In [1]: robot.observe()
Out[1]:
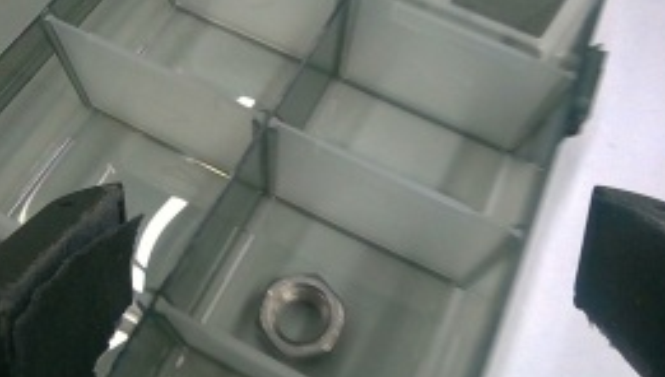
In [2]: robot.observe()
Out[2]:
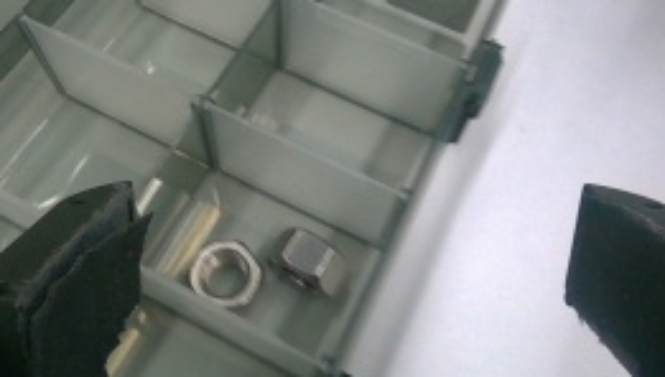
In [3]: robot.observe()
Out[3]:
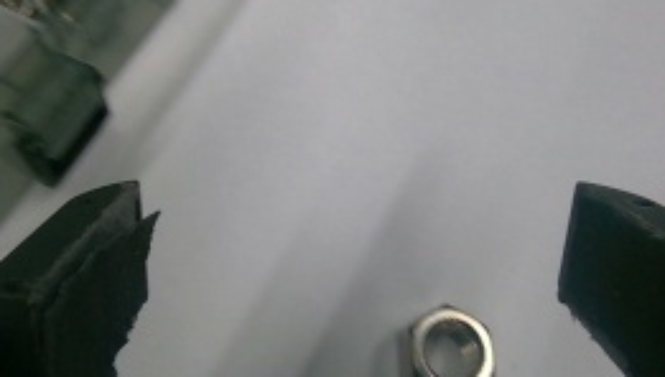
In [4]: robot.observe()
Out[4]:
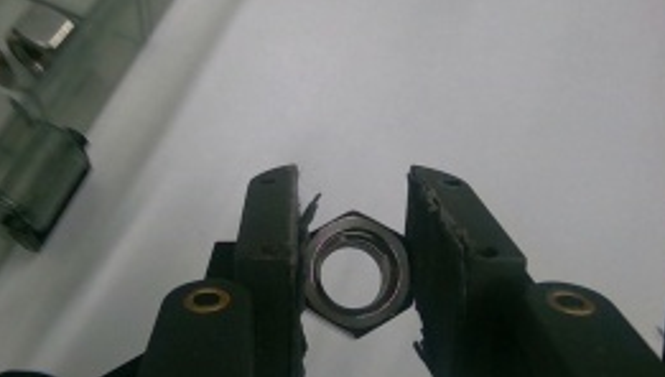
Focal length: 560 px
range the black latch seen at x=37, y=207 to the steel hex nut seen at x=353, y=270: 3 inches.
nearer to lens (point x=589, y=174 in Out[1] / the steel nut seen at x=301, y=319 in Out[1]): The steel nut seen at x=301, y=319 in Out[1].
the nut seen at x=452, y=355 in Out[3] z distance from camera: 6 inches.
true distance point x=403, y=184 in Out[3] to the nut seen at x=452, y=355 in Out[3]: 2 inches.
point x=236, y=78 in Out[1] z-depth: 7 inches.
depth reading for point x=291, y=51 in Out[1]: 7 inches.
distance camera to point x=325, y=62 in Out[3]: 7 inches.
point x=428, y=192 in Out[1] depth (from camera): 5 inches.
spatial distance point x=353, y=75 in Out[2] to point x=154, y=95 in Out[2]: 3 inches.
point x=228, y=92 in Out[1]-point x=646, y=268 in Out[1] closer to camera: Point x=646, y=268 in Out[1].
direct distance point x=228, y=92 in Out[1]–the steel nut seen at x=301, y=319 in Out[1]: 3 inches.
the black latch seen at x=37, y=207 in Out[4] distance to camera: 5 inches.
